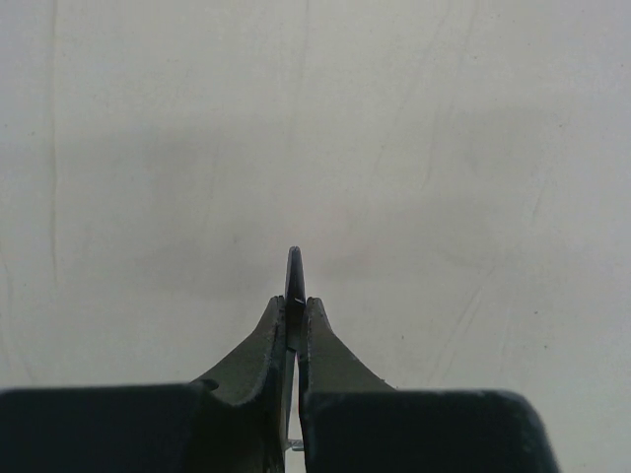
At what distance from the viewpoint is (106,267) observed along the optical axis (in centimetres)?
20.2

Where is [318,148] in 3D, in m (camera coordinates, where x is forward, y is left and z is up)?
(0.192, 0.002, 0.046)

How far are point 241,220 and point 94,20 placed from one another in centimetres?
11.8

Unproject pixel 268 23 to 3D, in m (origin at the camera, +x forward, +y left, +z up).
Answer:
(0.183, 0.026, 0.104)

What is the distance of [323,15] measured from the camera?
182 mm

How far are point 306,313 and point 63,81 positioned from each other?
0.560ft

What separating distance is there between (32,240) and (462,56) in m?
0.239

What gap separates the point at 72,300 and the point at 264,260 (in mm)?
107

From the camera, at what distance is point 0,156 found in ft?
0.630

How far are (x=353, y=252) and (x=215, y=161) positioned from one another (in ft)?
0.277

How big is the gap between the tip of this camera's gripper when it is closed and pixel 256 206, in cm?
6.8

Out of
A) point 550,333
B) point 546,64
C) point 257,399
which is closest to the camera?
point 257,399

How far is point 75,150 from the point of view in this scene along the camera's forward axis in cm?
19.2

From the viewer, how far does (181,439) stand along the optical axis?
3.1 cm

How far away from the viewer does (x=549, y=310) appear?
0.681ft

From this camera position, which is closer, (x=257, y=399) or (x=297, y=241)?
(x=257, y=399)

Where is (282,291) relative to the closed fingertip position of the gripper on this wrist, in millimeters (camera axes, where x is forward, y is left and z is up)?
(55, 13, -3)

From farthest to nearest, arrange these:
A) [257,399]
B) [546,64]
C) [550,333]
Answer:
[550,333], [546,64], [257,399]

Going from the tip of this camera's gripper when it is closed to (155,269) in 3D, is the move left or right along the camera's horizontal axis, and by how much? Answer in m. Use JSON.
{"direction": "left", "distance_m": 0.080}

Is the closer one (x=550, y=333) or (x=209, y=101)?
(x=209, y=101)

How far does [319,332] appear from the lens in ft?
0.345

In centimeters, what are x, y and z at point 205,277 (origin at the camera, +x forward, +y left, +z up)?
(20.3, 6.2, -2.0)

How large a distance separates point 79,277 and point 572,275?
264mm

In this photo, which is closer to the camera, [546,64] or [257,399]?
[257,399]

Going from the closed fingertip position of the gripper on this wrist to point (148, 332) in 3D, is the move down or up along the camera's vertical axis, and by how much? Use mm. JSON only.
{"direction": "down", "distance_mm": 26}

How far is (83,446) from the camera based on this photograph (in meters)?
0.030

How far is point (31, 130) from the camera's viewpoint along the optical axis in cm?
19.0
